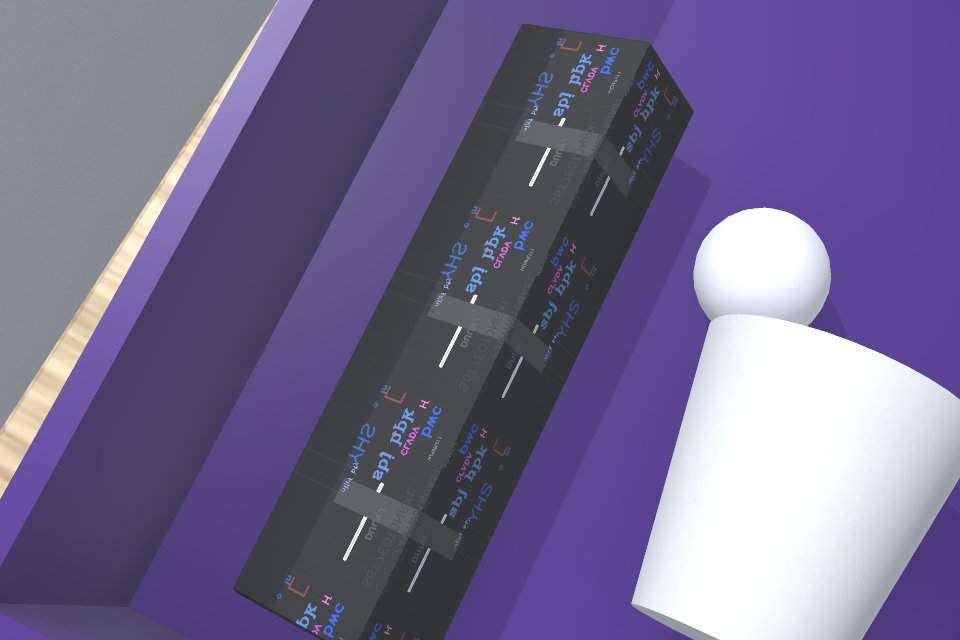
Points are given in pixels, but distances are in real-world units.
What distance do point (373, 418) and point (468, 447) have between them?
2.9cm

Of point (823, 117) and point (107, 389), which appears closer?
point (107, 389)

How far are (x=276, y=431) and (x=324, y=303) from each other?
4.2 centimetres

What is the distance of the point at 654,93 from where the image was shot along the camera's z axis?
378mm

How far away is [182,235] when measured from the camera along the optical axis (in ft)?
0.960

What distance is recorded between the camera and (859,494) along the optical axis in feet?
1.062

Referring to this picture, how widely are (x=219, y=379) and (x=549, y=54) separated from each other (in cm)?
13.4

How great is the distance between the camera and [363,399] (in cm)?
36.6

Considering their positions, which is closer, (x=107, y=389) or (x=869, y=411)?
(x=107, y=389)

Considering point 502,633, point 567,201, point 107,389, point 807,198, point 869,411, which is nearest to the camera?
point 107,389

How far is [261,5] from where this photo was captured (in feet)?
3.675

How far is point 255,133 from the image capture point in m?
0.308

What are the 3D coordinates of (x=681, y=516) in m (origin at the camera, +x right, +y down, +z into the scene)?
(0.052, 0.051, 0.340)

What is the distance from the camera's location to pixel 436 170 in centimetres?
41.9

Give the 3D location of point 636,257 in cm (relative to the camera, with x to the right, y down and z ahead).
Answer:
(4.9, -2.0, 41.2)

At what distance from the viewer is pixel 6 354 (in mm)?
1006

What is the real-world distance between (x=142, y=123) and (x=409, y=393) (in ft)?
2.381
